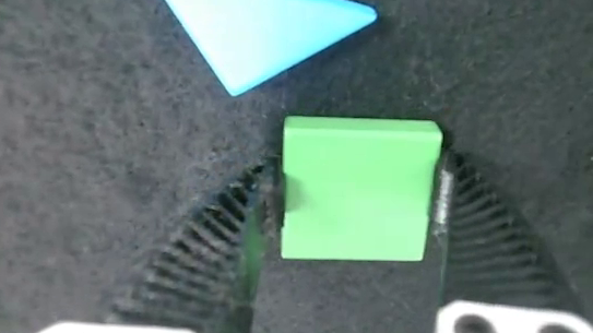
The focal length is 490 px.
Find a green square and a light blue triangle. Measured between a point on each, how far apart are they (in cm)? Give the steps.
Green square: at (359, 204), depth ~ 11.4 cm
Light blue triangle: at (251, 19), depth ~ 9.7 cm
Difference across the image ~ 4.5 cm
Depth difference = 11.4 - 9.7 = 1.7 cm
Total distance = sqrt(difference across the image**2 + depth difference**2) = sqrt(4.5**2 + 1.7**2) = 4.8 cm
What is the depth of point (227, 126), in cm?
11.5
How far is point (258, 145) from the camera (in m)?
0.117
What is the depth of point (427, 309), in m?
0.139
